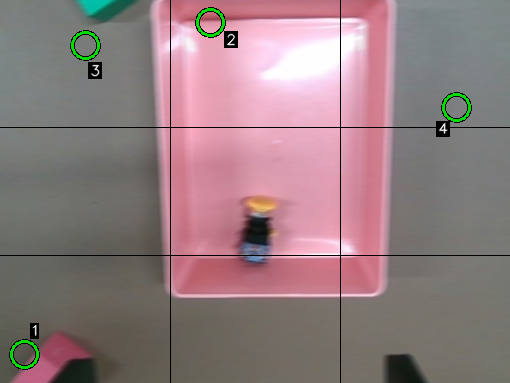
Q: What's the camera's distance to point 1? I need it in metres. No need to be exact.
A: about 0.69 m
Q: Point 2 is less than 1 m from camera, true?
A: yes
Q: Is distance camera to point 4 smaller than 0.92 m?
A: yes
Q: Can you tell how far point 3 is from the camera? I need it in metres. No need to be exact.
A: about 0.60 m
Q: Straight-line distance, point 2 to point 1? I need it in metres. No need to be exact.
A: about 0.51 m
